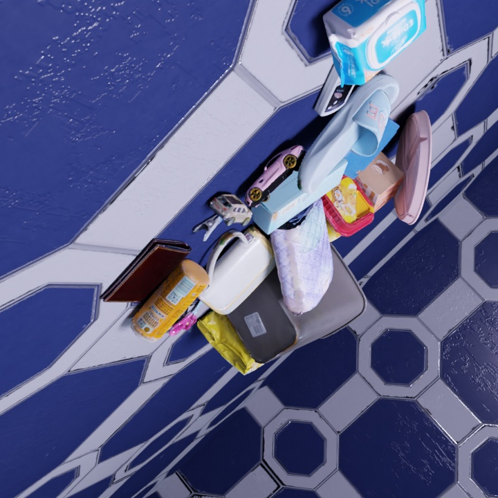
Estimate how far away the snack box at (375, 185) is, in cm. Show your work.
Edge pixels: (363, 193), (396, 166)
Actual span ≈ 8.7 cm
Apparent span = √((396 − 363)² + (193 − 166)²) = 43 px
Focal length ≈ 630 px
Depth = focal length × actual span ÷ apparent span = 630 × 8.7 ÷ 43 = 127.5 cm
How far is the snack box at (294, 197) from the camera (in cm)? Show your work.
Edge pixels: (254, 223), (345, 159)
Actual span ≈ 18.6 cm
Apparent span = √((345 − 254)² + (223 − 159)²) = 111 px
Depth = focal length × actual span ÷ apparent span = 630 × 18.6 ÷ 111 = 105.6 cm
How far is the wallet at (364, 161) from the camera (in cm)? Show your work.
Edge pixels: (395, 122), (344, 173)
Actual span ≈ 13.3 cm
Apparent span = √((395 − 344)² + (173 − 122)²) = 72 px
Depth = focal length × actual span ÷ apparent span = 630 × 13.3 ÷ 72 = 116.4 cm
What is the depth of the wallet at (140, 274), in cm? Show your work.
Edge pixels: (176, 240), (117, 302)
Actual span ≈ 12.4 cm
Apparent span = √((176 − 117)² + (302 − 240)²) = 86 px
Depth = focal length × actual span ÷ apparent span = 630 × 12.4 ÷ 86 = 90.8 cm
